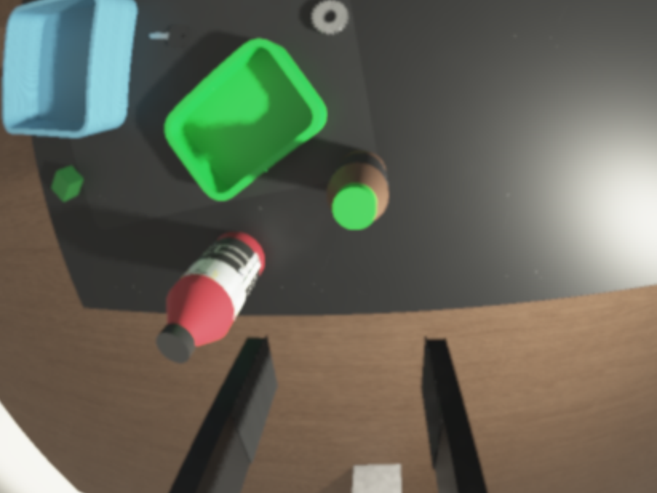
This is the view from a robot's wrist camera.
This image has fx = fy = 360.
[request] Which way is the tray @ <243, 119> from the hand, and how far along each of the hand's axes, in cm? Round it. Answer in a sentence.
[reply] Getting the fingertips onto the tray @ <243, 119> requires moving 12 cm left, 7 cm up and 25 cm forward.
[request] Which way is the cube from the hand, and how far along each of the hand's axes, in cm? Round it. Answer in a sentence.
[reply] Getting the fingertips onto the cube requires moving 36 cm left, 3 cm up and 23 cm forward.
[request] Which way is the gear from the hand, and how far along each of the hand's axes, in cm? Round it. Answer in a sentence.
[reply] Getting the fingertips onto the gear requires moving 4 cm left, 17 cm up and 23 cm forward.
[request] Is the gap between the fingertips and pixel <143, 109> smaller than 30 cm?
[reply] No.
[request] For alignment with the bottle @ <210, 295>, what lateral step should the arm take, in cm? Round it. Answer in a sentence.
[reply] I need to move sideways to line up with the bottle @ <210, 295>, and the move is 12 cm left.
